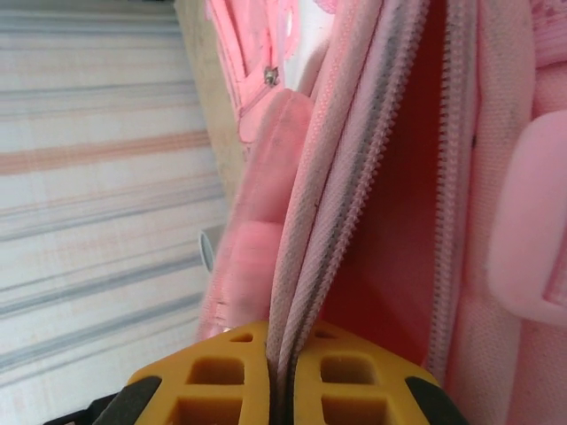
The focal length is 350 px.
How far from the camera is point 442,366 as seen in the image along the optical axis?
8.3 cm

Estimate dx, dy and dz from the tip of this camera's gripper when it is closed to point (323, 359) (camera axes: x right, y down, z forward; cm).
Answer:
(0.8, -0.4, -2.3)

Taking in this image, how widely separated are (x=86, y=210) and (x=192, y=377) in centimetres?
61.1

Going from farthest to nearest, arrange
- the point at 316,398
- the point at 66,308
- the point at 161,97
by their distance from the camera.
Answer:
the point at 161,97 > the point at 66,308 > the point at 316,398

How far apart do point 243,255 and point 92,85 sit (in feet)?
2.168

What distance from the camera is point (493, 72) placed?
0.070 meters

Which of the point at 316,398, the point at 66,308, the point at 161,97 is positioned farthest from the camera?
the point at 161,97

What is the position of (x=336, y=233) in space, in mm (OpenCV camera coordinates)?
(10, 4, 66)

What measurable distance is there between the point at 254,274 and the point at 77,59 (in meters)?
0.688

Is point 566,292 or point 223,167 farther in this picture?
point 223,167

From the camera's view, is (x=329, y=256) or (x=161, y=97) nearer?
(x=329, y=256)

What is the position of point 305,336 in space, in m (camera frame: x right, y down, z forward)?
(0.005, 0.026, 0.071)

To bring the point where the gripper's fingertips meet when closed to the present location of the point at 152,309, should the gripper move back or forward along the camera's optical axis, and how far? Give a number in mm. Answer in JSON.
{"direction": "forward", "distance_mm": 515}

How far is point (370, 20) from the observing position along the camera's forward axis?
0.060 metres

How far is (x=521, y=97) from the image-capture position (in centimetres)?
7.0

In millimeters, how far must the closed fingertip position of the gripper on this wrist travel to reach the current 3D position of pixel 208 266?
456

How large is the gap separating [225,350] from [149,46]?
2.385 ft

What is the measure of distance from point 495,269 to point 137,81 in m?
0.704

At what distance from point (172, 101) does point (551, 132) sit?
0.687 m

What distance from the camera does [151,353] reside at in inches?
23.54

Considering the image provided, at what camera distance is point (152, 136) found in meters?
0.649

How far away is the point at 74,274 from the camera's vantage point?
0.568 m

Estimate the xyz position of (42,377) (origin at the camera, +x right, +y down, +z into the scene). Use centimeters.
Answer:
(-36.7, 25.7, 53.2)

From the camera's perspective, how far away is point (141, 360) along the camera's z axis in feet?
1.934

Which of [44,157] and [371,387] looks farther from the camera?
[44,157]

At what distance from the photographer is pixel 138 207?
622 millimetres

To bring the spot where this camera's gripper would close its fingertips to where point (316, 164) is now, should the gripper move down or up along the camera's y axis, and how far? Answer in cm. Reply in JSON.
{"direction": "up", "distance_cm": 4.3}
